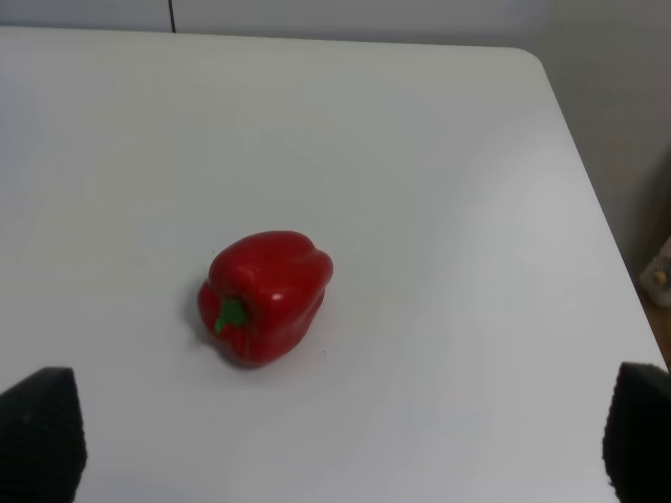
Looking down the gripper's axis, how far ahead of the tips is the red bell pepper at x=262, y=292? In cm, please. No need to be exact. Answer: approximately 23 cm
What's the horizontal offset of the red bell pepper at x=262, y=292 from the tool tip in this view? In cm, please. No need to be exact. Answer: 4 cm left
